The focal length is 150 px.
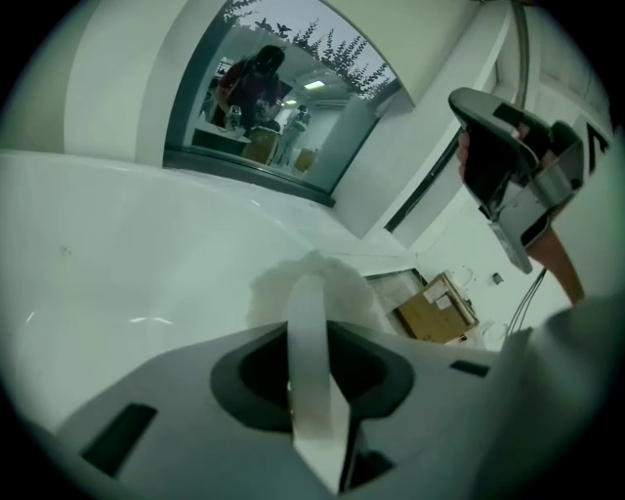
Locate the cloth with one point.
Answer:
[344,294]

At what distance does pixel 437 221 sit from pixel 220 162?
1.680 m

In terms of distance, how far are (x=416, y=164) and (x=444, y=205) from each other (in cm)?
85.4

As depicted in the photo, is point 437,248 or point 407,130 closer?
point 407,130

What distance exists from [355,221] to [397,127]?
0.524 metres

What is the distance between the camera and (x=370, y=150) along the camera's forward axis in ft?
2.150

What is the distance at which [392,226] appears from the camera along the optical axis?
1331 mm

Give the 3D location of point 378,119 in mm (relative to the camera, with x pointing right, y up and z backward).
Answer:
(360, 707, -601)

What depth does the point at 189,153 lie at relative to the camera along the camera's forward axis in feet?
1.293

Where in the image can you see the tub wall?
[117,254]

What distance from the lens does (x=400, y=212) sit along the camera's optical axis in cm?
125.6

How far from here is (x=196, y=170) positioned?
418 mm

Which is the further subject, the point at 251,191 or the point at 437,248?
the point at 437,248

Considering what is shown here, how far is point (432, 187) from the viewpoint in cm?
104.8

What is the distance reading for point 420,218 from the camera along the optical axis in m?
1.147

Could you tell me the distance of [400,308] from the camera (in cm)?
111.6

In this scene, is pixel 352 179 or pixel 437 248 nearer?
pixel 352 179

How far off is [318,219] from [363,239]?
258 mm

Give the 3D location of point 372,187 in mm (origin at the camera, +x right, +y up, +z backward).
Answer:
(296, 303, -658)
